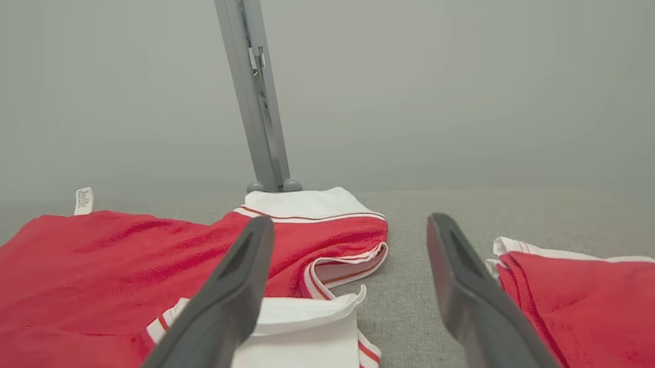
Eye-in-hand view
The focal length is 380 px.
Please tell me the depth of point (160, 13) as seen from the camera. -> 27.0 inches
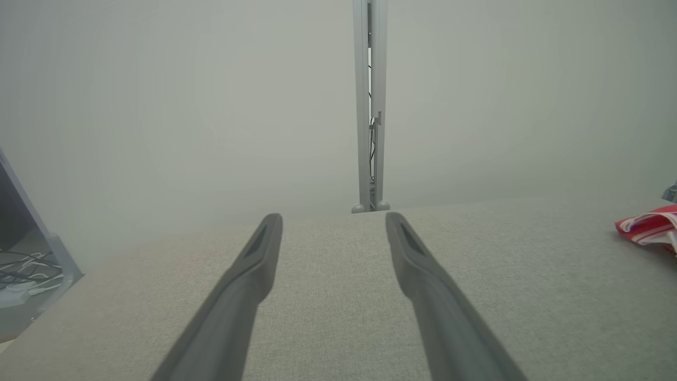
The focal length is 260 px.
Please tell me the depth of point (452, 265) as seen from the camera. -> 12.8 inches
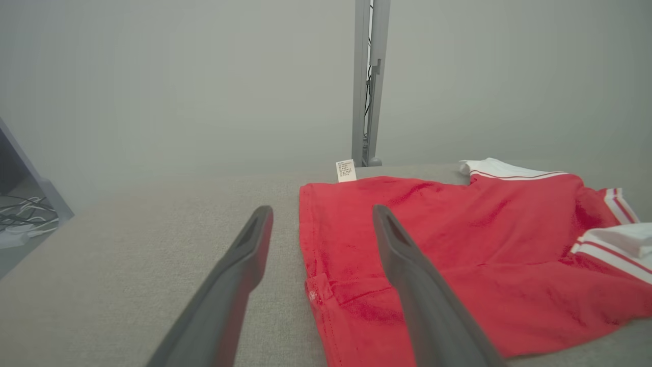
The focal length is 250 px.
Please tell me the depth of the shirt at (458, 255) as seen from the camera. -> 9.8 inches
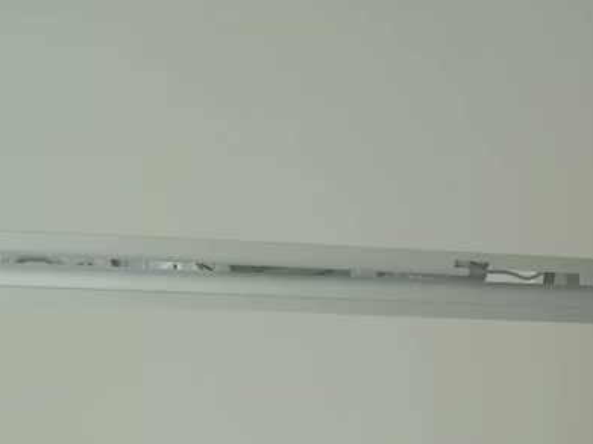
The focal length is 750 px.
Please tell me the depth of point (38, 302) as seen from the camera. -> 35.3 inches
